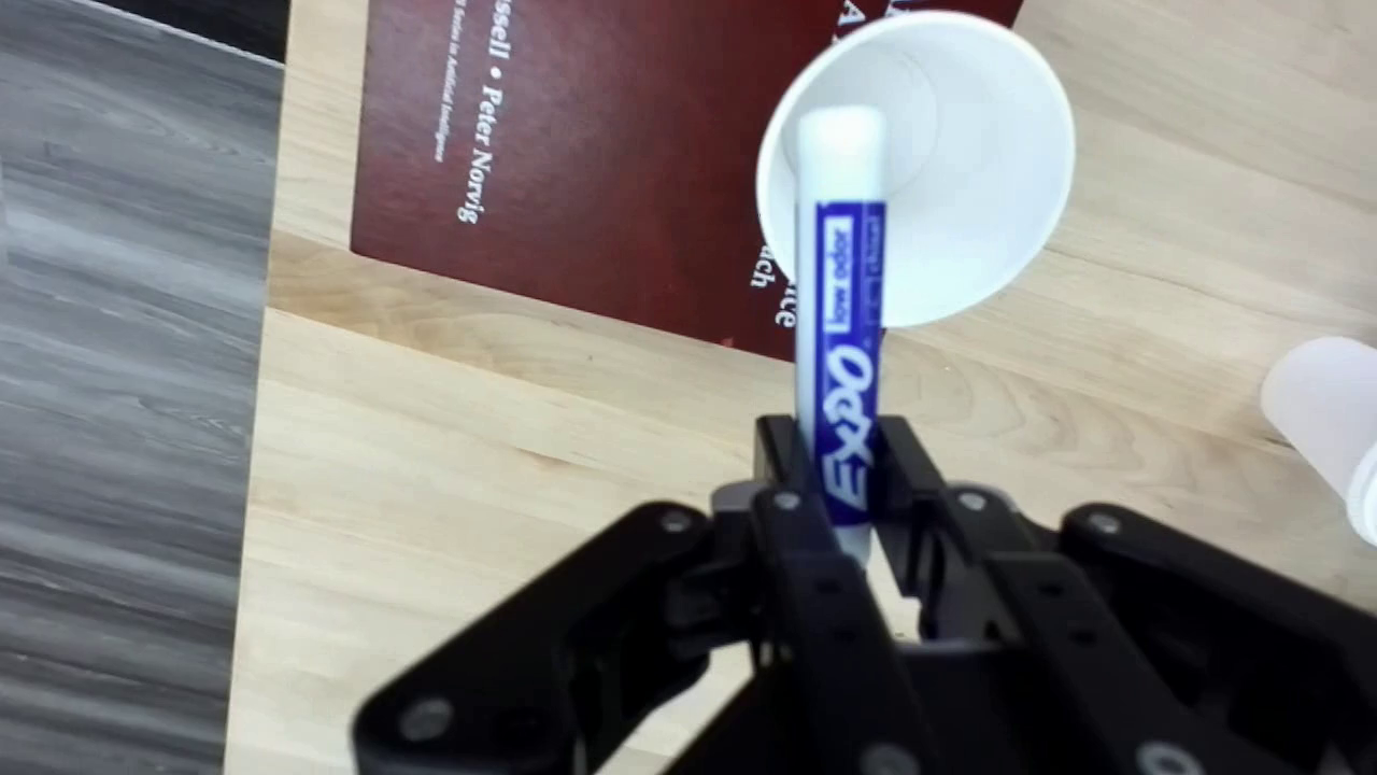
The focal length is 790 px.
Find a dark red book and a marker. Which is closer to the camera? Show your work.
Dark red book: at (566, 116), depth ≈ 32.6 cm
Marker: at (839, 243), depth ≈ 14.9 cm
Depths: 14.9 < 32.6
Closer: marker
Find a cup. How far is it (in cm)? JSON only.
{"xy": [953, 76], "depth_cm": 22.0}
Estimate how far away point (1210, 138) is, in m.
0.36
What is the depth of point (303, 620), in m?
0.50
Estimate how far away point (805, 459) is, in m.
0.15
